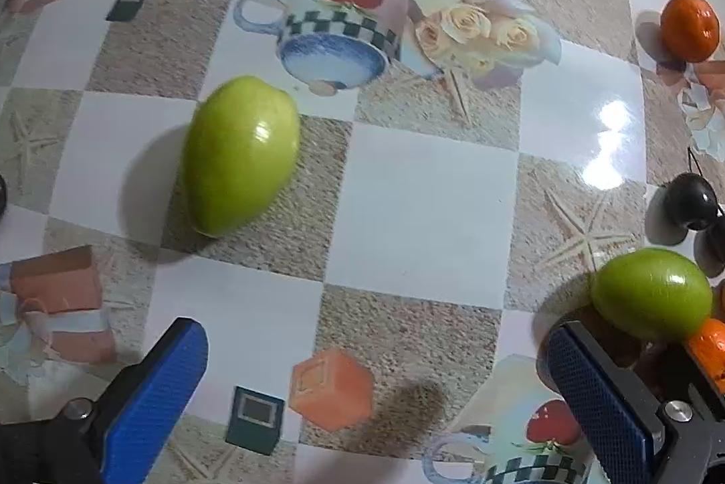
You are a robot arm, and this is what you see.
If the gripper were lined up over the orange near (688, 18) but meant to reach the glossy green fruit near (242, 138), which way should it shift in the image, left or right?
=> Left
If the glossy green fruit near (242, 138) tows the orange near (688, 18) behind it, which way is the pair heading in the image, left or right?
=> Left
